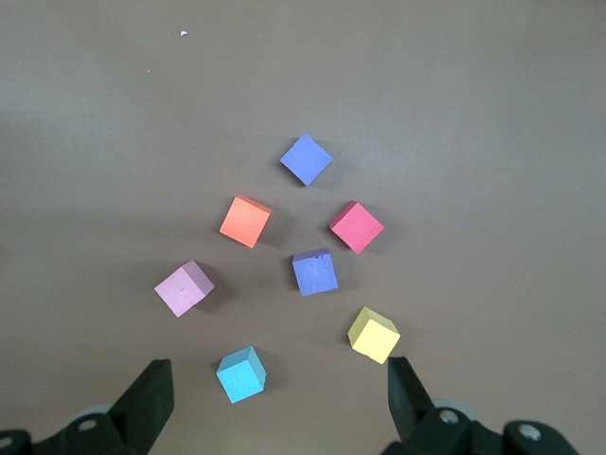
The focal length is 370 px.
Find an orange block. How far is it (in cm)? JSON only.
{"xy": [247, 217], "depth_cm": 57.5}
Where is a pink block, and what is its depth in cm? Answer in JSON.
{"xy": [187, 284], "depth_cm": 58.6}
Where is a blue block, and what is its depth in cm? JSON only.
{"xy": [306, 158], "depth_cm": 56.5}
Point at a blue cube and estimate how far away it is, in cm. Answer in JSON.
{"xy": [314, 269], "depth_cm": 58.7}
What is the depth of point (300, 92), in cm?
60.7
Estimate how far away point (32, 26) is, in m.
0.596
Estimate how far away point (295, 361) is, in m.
0.668
